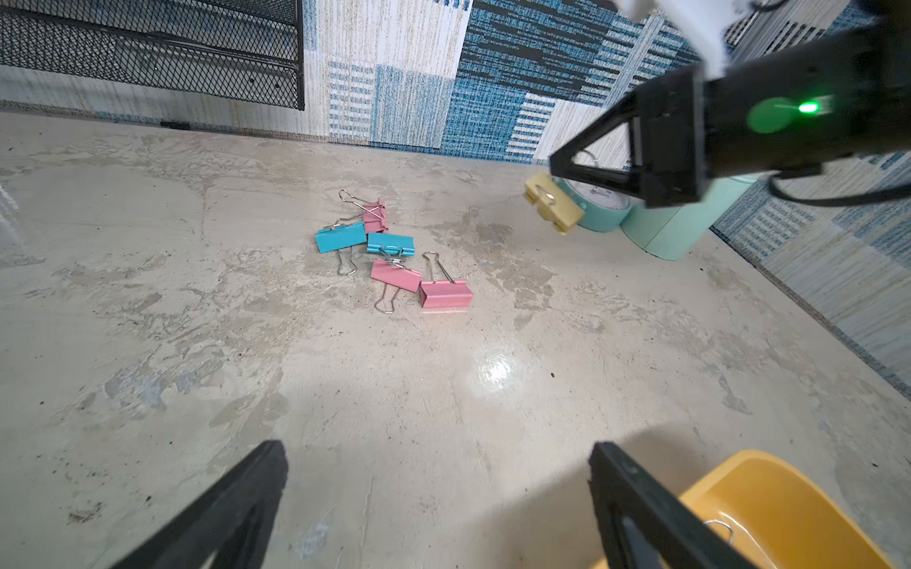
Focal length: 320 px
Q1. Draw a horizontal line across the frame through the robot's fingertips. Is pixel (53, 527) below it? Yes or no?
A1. Yes.

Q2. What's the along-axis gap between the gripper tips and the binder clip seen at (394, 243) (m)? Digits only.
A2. 0.262

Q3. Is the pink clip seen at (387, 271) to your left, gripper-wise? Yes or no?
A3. Yes.

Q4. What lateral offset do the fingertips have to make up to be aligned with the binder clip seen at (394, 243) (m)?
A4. 0.051 to the left

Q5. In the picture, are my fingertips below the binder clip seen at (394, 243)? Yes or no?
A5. Yes.

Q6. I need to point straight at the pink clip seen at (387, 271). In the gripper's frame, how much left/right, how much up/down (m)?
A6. 0.054 to the left / 0.055 down

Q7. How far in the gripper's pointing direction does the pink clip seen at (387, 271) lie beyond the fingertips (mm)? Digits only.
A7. 229

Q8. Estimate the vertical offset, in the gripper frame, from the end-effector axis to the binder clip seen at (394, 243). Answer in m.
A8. 0.040 down

